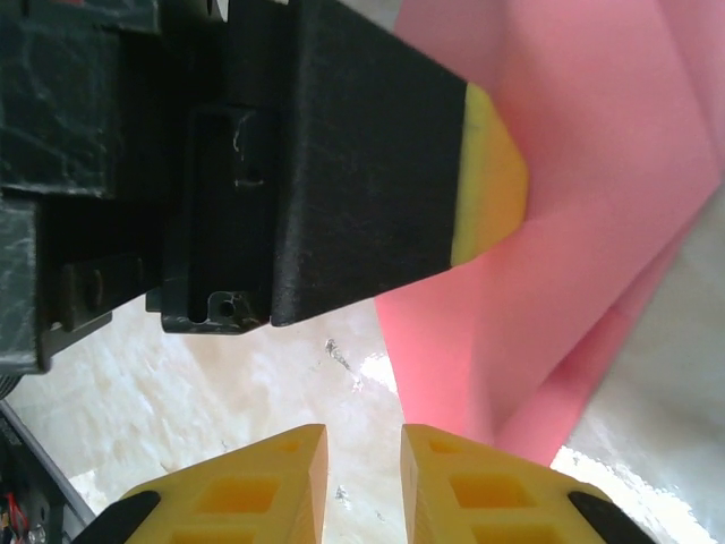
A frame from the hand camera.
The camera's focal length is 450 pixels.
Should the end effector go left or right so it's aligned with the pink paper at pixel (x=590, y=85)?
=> right
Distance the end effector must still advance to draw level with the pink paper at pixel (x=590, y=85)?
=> 4.6 cm
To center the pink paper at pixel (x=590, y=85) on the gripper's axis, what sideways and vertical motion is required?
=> 5.4 cm right, 6.8 cm up
